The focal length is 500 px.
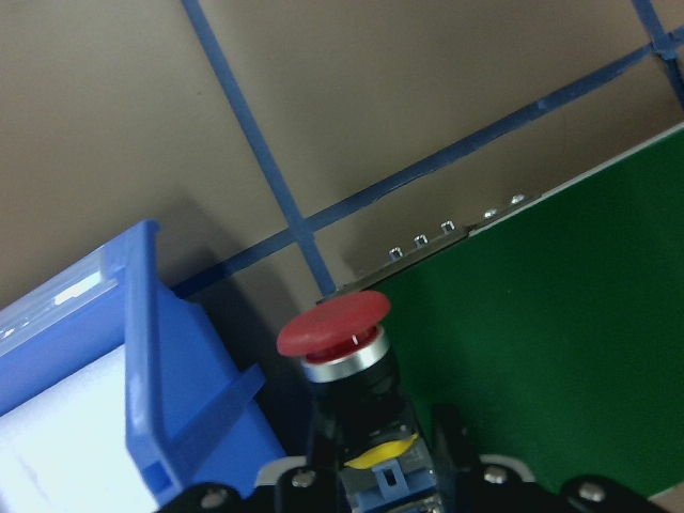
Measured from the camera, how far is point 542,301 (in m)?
0.234

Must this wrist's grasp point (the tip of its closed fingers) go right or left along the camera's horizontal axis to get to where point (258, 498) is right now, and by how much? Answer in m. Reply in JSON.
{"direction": "left", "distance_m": 0.032}

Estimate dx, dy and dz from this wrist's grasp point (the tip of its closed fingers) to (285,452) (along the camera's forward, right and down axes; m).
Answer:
(0.155, -0.050, 0.066)

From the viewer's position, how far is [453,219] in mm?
305

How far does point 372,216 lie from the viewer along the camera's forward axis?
1.011ft

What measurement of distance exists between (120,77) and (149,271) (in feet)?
0.498

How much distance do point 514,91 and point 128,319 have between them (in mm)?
250

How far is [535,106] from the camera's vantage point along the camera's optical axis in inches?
11.78

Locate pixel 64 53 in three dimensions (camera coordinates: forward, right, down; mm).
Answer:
(320, -182, -132)

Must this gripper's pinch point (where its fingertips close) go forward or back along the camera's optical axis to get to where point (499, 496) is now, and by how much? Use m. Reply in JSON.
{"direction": "back", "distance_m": 0.055}

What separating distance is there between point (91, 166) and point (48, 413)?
6.14 inches

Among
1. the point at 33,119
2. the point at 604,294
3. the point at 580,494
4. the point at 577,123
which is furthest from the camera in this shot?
the point at 33,119

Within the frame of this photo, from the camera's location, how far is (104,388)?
0.976ft

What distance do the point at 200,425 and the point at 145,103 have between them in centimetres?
21.1

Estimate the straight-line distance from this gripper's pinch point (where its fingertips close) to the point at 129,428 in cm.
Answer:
9.4

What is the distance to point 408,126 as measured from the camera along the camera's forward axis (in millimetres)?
305

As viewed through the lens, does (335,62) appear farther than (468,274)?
Yes

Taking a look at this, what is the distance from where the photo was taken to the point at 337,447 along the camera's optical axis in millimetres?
132

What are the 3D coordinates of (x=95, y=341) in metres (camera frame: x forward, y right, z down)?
(0.289, -0.146, 0.049)

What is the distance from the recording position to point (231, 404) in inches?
9.85

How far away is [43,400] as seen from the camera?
0.302 metres

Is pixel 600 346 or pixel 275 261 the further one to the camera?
pixel 275 261

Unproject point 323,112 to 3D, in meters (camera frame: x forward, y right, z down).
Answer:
(0.309, -0.013, -0.091)

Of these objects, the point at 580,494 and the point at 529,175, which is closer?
the point at 580,494

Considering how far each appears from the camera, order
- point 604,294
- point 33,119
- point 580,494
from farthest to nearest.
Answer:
point 33,119, point 604,294, point 580,494

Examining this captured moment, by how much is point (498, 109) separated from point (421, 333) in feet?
0.499
